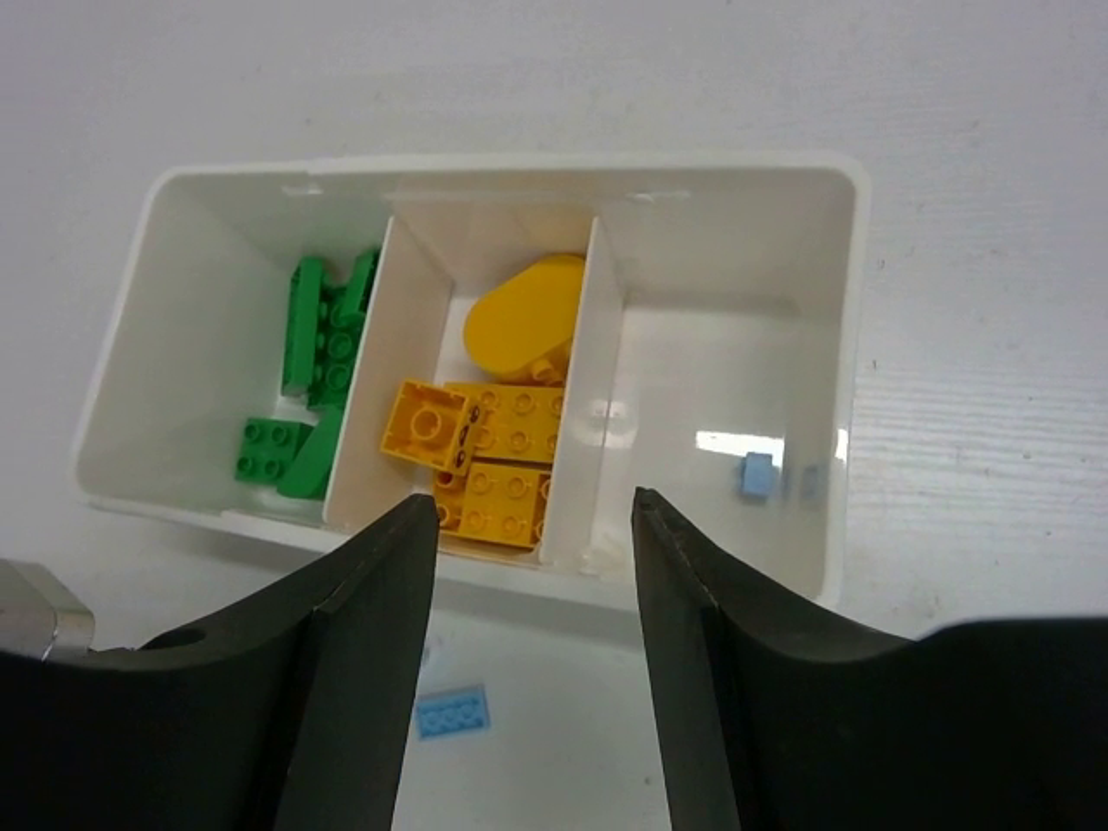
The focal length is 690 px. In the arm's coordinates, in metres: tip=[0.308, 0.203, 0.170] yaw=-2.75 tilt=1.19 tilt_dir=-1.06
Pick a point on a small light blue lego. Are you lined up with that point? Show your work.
Small light blue lego: at (755, 475)
Where the gripper would land if lowered straight down: (646, 564)
Offset right in the picture ≈ 0.047 m
Offset up in the picture ≈ 0.029 m
Picture right, in the arm's axes = (cos(yaw), sin(yaw)) = (cos(-2.75), sin(-2.75)) = (-0.924, -0.382)
Picture up, in the arm's axes = (-sin(yaw), cos(yaw)) = (0.382, -0.924)
Move = offset right × picture right + offset up × picture up = 0.047 × (-0.924, -0.382) + 0.029 × (0.382, -0.924) = (-0.032, -0.045) m
New position = tip + move = (0.308, 0.203) + (-0.032, -0.045) = (0.276, 0.158) m
Distance to move = √((-0.032)² + (-0.045)²) = 0.055 m
Lined up (within 0.02 m)? 0.055 ≥ 0.02, so no
